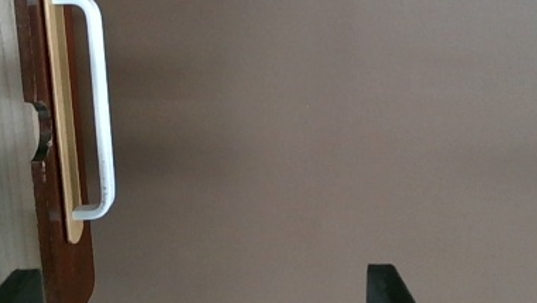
- State the lateral offset of the white handle with respect to the gripper tips. I need it in mm. Roughly is fine.
- 105 mm left.
- remaining fingertip advance to the white handle in mm? Roughly is fine.
- About 240 mm.
